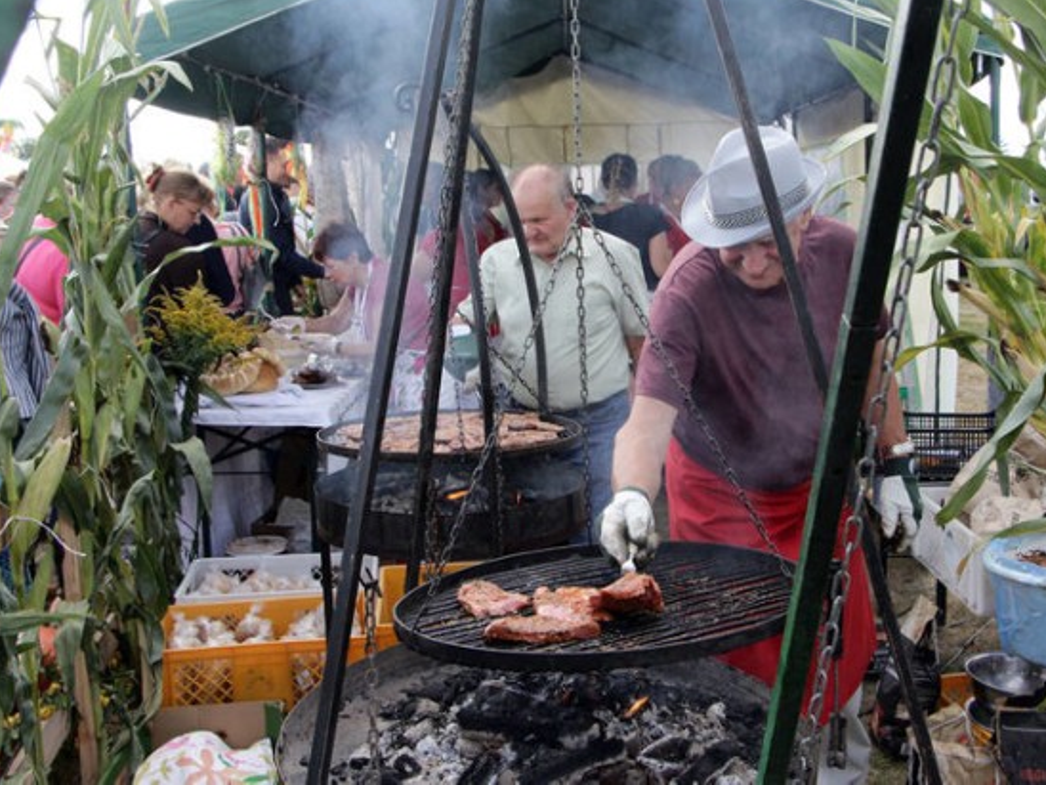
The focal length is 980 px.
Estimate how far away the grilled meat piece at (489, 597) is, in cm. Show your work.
Opposite edges: (459, 588), (522, 611)
Actual size: about 16.3 cm
Size in pixels = sqrt((522 - 459)^2 + (611 - 588)^2) = 67 px
Depth = focal length * actual size / size in pixels = 980 * 16.3 / 67 = 238.4 cm
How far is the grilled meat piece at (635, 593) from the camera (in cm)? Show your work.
Opposite edges: (598, 598), (662, 596)
Actual size: about 14.5 cm
Size in pixels = sqrt((662 - 598)^2 + (598 - 596)^2) = 64 px
Depth = focal length * actual size / size in pixels = 980 * 14.5 / 64 = 222.0 cm
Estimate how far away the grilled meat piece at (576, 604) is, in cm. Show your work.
Opposite edges: (531, 606), (609, 613)
Actual size: about 18.0 cm
Size in pixels = sqrt((609 - 531)^2 + (613 - 606)^2) = 78 px
Depth = focal length * actual size / size in pixels = 980 * 18.0 / 78 = 226.2 cm
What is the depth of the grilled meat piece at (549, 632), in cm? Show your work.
Opposite edges: (484, 630), (600, 630)
Actual size: about 24.9 cm
Size in pixels = 600 - 484 = 116 px
Depth = focal length * actual size / size in pixels = 980 * 24.9 / 116 = 210.4 cm
